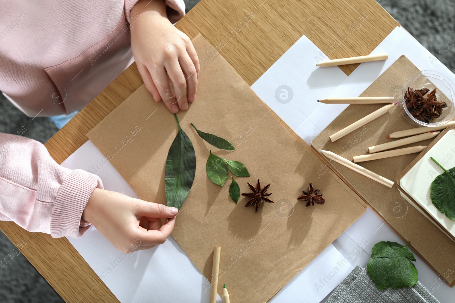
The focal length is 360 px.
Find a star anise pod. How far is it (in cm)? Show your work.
Location: (257, 195)
Edges: (244, 206), (270, 184)
Apparent span = sqrt((270 - 244)**2 + (206 - 184)**2) = 34 px
True span ~ 4.0 cm
Distance = focal length * true span / apparent span = 360 * 4.0 / 34 = 42.4 cm
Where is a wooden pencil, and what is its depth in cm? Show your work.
Location: (357, 168)
Edges: (319, 150), (392, 186)
Apparent span = sqrt((392 - 319)**2 + (186 - 150)**2) = 81 px
True span ~ 9.7 cm
Distance = focal length * true span / apparent span = 360 * 9.7 / 81 = 43.1 cm
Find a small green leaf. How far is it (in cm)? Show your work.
Location: (179, 169)
Edges: (176, 115), (176, 207)
Apparent span = 207 - 115 = 92 px
True span ~ 11.2 cm
Distance = focal length * true span / apparent span = 360 * 11.2 / 92 = 43.8 cm
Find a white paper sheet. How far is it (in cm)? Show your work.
Location: (298, 86)
Edges: (290, 127), (308, 39)
Apparent span = sqrt((308 - 290)**2 + (127 - 39)**2) = 90 px
True span ~ 11.3 cm
Distance = focal length * true span / apparent span = 360 * 11.3 / 90 = 45.2 cm
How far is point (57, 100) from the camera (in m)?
0.48
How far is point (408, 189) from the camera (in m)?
0.41
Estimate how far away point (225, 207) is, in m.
0.43
